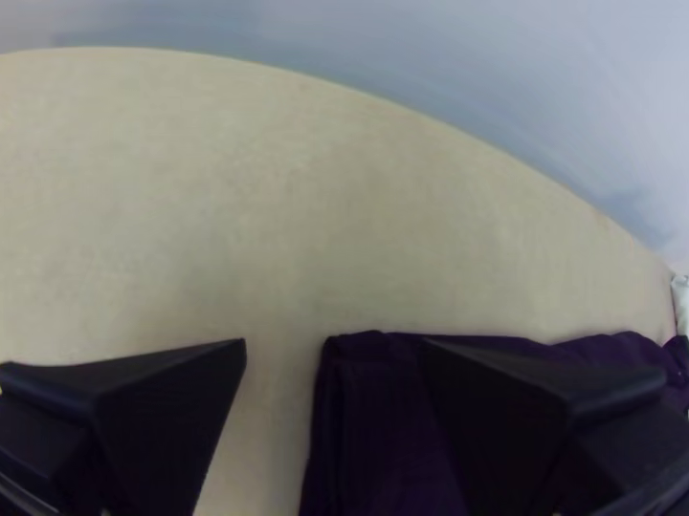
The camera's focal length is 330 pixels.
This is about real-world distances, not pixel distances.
Kindly provide the distance between point (55, 207) and point (269, 335). Tell me briefly.
Answer: roughly 12.2 centimetres
Please tell me the depth of point (136, 187) as seen from the camera. Tell me briefly.
Answer: Approximately 12.9 centimetres.
Estimate depth: point (322, 175). Tell me briefly.
Answer: Roughly 16.6 centimetres from the viewpoint.
Of point (385, 179) and point (55, 207), which lies nearer to the camera? Tell me briefly.
Answer: point (55, 207)
